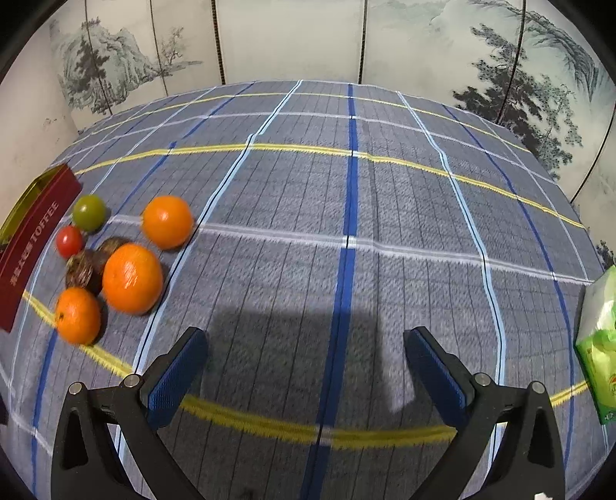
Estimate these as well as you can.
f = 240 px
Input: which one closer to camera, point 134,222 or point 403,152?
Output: point 134,222
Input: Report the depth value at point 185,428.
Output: about 0.083 meters
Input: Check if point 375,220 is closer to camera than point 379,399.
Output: no
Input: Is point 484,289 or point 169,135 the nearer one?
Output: point 484,289
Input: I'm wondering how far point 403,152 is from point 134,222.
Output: about 0.265 meters
